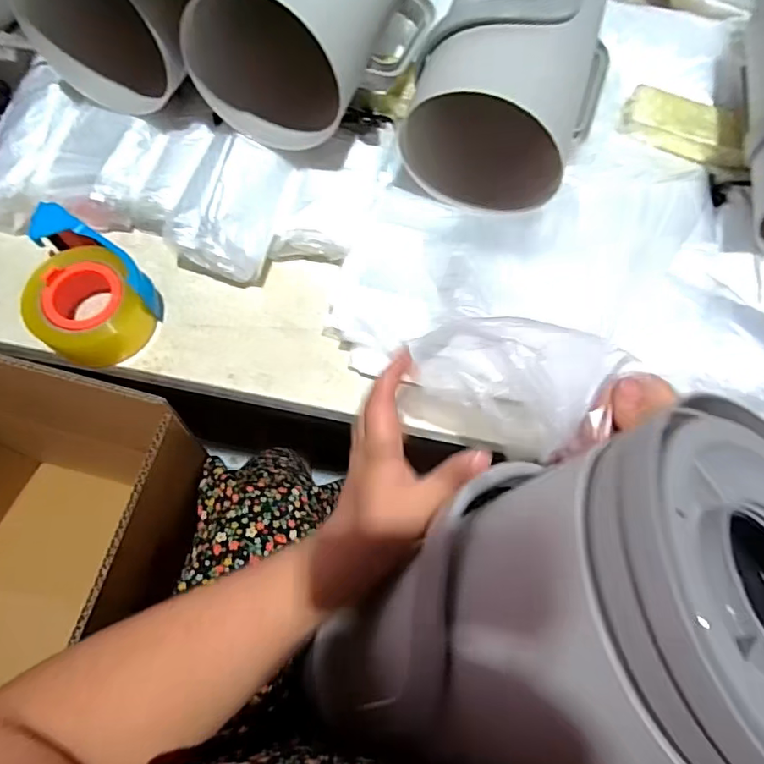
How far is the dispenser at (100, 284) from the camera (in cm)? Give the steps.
Edges: (28, 229), (161, 322)
Actual size: about 16.5 cm
Size in pixels = sqrt((161 - 28)^2 + (322 - 229)^2) = 162 px
Focal length: about 540 px
Distance = focal length * actual size / size in pixels = 540 * 16.5 / 162 = 55.0 cm
